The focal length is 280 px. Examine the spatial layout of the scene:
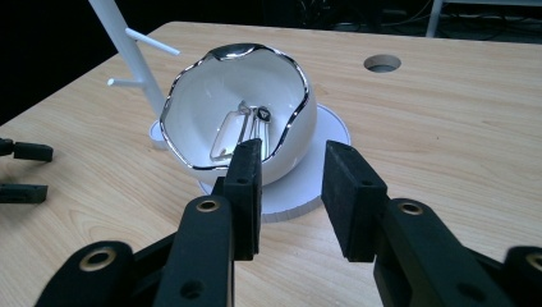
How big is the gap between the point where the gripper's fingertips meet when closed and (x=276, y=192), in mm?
148

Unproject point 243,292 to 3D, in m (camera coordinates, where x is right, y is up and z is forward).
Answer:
(-0.021, -0.108, 0.215)

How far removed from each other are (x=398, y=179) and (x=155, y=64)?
479 mm

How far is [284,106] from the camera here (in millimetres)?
290

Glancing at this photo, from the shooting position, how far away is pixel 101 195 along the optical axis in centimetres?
31.7

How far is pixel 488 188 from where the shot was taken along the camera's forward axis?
23.6 cm

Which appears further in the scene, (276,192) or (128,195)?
(128,195)

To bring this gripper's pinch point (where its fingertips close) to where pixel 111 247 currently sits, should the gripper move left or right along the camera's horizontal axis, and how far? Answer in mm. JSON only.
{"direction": "left", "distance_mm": 43}

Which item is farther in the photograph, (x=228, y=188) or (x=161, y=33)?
(x=161, y=33)

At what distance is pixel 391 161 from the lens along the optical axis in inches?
10.76

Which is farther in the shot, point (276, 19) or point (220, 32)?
point (276, 19)

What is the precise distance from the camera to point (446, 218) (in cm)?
22.5

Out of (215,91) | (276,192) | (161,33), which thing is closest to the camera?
(276,192)

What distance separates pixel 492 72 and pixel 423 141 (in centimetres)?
15.3

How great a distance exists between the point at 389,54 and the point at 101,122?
44.6 centimetres

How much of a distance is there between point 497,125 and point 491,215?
0.11 m

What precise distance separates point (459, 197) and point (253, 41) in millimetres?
423

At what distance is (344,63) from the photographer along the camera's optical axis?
1.345 feet

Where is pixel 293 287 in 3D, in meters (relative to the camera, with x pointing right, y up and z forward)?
(0.017, -0.102, 0.211)

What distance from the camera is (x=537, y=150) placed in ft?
0.83

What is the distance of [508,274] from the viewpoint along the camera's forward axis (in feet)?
0.19

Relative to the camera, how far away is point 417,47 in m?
0.40

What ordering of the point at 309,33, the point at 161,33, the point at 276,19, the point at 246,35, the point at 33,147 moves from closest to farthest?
1. the point at 33,147
2. the point at 309,33
3. the point at 246,35
4. the point at 161,33
5. the point at 276,19

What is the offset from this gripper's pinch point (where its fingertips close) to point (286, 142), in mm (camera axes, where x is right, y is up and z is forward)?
(3, 14, 95)

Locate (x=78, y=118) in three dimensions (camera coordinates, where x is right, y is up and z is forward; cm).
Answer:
(-31.2, 5.7, 44.9)

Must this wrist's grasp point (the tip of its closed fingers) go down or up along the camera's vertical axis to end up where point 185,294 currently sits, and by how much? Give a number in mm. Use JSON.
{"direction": "down", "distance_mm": 18}

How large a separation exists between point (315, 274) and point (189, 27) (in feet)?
1.99
